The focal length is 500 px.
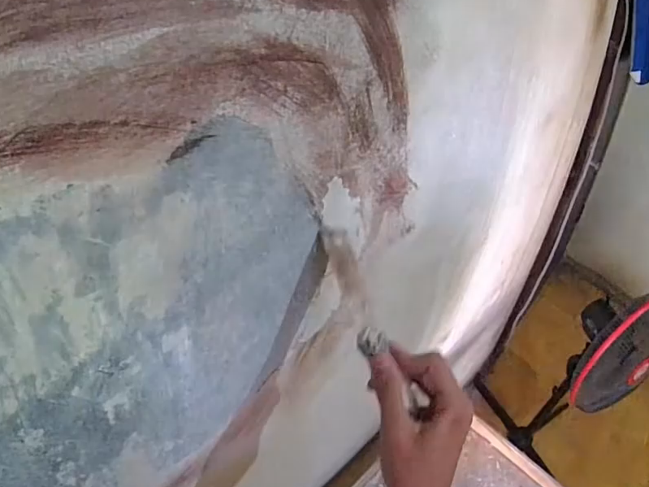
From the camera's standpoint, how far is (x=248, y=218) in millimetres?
320

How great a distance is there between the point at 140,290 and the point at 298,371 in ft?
0.885

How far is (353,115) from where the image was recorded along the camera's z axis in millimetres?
357

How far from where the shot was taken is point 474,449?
957mm

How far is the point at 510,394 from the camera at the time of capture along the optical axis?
1.855 metres

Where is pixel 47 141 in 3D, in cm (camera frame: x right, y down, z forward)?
(-11.3, -4.7, 18.3)

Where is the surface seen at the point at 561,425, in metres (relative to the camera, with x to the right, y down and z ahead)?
(0.990, 0.676, 1.763)

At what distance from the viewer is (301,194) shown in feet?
1.161

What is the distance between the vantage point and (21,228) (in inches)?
7.48

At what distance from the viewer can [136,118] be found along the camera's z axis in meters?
0.216

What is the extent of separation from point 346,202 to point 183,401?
20.7 centimetres

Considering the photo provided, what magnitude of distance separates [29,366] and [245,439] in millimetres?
313

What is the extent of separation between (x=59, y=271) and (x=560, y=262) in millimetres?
2568

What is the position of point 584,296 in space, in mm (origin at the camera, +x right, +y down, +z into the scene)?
(1326, 212, 2272)

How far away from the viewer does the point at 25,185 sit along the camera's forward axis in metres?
0.183

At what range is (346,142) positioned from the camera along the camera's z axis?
0.368m
